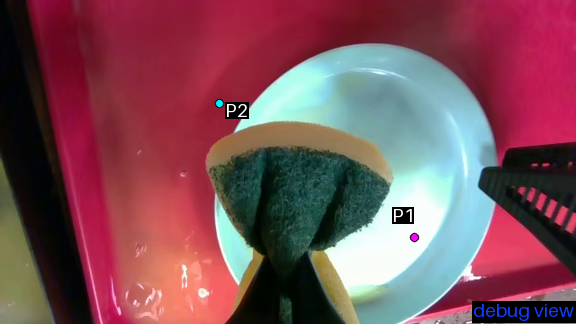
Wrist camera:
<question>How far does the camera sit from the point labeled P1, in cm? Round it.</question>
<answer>about 21 cm</answer>
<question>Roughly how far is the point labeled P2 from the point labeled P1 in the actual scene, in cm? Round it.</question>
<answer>about 16 cm</answer>
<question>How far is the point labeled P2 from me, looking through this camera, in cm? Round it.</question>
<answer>about 17 cm</answer>
